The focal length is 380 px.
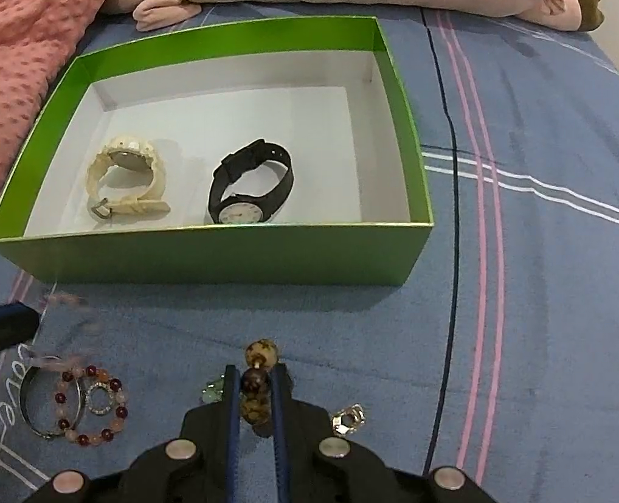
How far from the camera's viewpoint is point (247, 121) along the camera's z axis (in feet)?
1.005

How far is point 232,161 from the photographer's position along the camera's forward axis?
261 millimetres

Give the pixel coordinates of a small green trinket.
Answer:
(213, 390)

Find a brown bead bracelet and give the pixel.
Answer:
(257, 383)

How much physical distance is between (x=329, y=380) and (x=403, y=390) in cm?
4.5

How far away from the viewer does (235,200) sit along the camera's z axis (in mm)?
229

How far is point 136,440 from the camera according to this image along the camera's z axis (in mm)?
192

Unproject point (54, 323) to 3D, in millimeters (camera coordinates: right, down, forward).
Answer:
(-189, 52, 228)

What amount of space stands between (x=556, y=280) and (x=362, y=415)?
0.570 ft

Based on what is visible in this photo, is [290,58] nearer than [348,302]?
No

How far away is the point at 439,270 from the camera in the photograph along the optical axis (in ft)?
0.790

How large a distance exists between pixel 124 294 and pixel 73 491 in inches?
8.04

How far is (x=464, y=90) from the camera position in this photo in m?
0.326

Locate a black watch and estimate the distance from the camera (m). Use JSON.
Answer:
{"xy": [252, 183], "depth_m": 0.275}

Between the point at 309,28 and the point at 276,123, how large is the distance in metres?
0.089

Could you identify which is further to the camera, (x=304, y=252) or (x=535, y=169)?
(x=535, y=169)

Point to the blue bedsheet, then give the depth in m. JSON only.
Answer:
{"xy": [537, 311], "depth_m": 0.225}

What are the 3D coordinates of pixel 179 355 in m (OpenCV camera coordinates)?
(-0.081, 0.065, 0.218)

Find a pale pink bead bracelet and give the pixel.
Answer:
(69, 335)

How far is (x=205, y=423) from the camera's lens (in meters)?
0.086

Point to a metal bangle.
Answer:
[39, 402]

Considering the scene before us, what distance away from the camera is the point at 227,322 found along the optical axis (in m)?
0.228

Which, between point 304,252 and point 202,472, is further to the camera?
point 304,252
